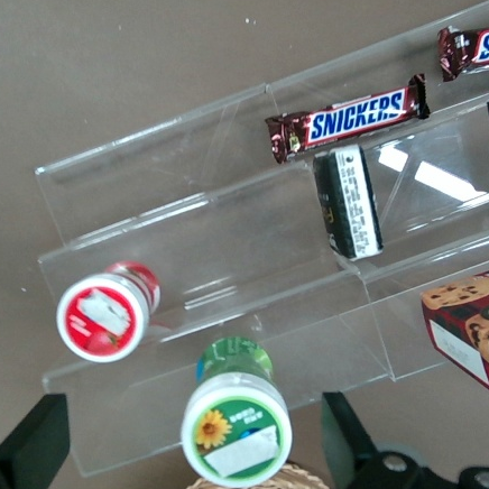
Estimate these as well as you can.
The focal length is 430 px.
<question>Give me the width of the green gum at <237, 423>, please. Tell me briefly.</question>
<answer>Maybe 5 cm.</answer>
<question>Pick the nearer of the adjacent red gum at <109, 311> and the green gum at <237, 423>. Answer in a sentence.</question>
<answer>That's the green gum.</answer>
